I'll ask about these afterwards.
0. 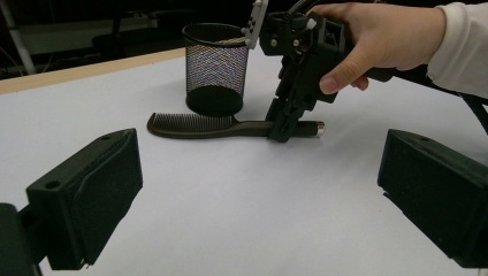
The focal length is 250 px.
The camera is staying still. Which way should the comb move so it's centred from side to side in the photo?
Right.
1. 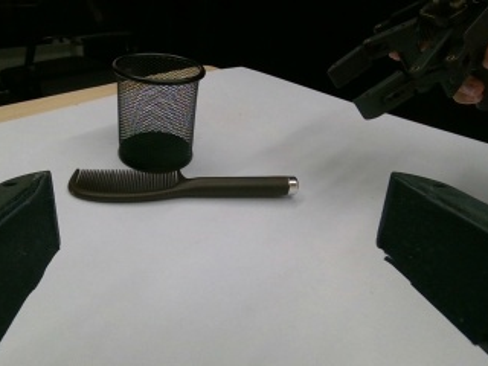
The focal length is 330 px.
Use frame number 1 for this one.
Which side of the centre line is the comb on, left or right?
Left.
